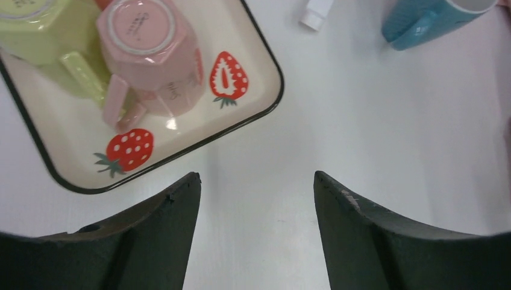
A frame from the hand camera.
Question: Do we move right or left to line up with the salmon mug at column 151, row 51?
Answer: Left

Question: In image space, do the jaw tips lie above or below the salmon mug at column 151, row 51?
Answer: Below

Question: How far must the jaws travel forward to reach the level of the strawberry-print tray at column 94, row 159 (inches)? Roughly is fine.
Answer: 3 in

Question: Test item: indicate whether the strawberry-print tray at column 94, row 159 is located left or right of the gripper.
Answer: Left

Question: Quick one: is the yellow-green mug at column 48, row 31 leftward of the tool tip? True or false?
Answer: True

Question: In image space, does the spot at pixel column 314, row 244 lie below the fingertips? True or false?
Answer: True

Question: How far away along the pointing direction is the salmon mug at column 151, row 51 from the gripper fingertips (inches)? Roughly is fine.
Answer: 4 in

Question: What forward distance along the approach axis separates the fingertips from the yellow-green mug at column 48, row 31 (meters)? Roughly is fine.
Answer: 0.10 m

